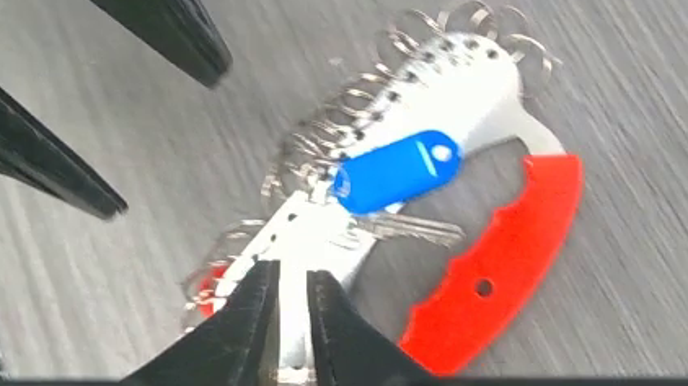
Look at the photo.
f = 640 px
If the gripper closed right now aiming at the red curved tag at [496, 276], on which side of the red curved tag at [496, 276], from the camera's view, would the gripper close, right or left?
left
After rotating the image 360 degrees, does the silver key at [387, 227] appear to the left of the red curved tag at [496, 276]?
yes
